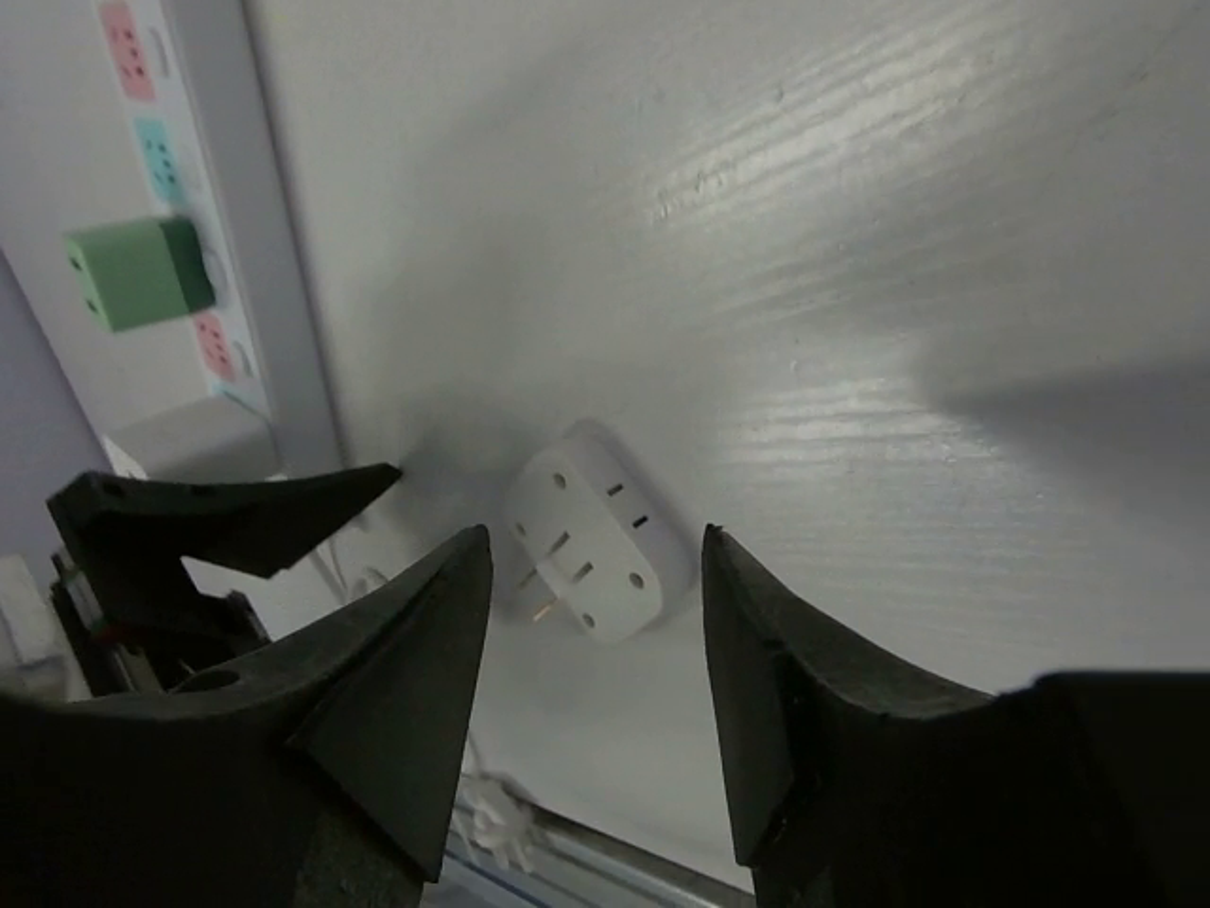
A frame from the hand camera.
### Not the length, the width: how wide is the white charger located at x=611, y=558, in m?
0.067 m wide.

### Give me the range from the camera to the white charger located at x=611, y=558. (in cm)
24.2 cm, roughly.

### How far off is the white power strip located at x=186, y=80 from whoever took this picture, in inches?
10.8 in.

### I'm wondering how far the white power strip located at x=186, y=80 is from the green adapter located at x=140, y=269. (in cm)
8.1 cm or so.

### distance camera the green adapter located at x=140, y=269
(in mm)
Roughly 308 mm from the viewpoint.

